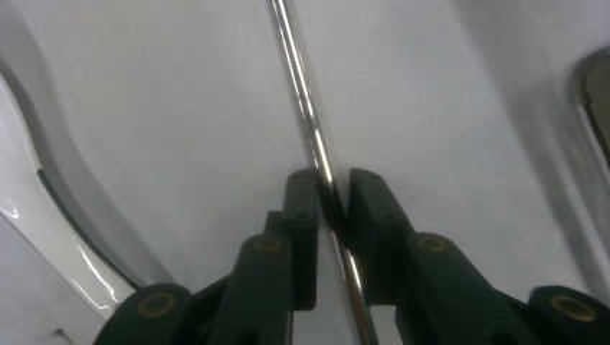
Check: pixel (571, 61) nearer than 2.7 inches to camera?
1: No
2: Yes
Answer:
1
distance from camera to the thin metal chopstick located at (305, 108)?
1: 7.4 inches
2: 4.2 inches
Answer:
2
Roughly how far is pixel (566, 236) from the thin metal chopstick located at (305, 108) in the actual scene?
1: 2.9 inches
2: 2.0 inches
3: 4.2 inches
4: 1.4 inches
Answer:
3
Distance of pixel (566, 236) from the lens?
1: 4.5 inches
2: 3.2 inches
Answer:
1
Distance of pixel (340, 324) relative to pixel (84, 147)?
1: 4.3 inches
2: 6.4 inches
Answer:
1
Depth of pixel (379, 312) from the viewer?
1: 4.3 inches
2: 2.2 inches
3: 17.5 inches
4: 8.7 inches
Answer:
1
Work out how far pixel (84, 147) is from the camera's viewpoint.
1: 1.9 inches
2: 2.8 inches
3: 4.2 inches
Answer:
3
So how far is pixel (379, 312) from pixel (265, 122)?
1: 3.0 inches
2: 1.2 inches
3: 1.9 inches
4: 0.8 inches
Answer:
1
